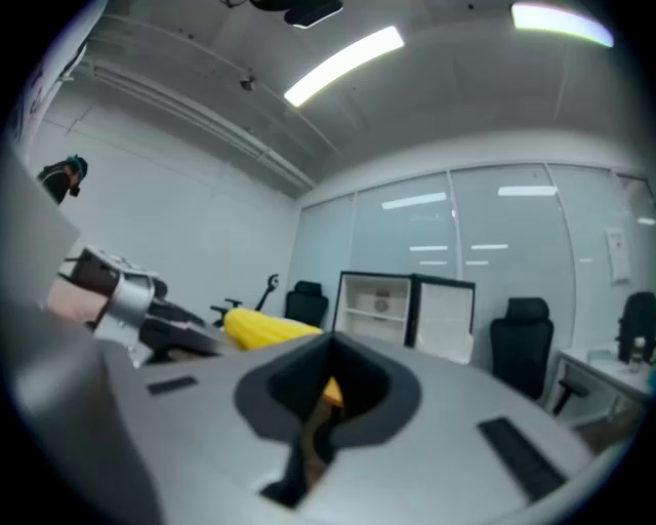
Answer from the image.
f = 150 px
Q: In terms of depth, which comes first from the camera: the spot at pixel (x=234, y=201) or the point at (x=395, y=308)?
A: The point at (x=395, y=308).
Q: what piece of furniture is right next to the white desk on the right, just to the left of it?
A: chair
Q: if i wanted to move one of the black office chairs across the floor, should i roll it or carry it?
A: roll
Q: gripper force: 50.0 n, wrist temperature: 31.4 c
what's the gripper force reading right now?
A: 50.0 n
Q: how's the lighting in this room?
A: bright, from ceiling lights
